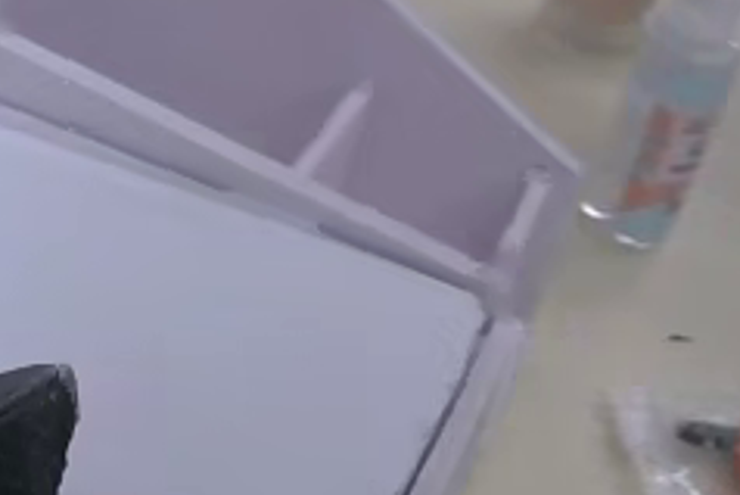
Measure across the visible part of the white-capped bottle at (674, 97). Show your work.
Actual span ≈ 2.9 cm
Edges: (631, 81), (718, 114)
Span in the image = sqrt((718 - 631)^2 + (114 - 81)^2) = 93 px
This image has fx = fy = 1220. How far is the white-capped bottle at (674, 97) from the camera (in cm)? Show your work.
Depth = focal length * actual span / span in the image = 1220 * 2.9 / 93 = 38.0 cm
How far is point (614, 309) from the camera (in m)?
0.398
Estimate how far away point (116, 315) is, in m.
0.204
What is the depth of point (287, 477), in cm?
18.7
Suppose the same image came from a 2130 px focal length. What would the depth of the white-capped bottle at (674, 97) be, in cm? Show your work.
Depth = focal length * actual span / span in the image = 2130 * 2.9 / 93 = 66.4 cm
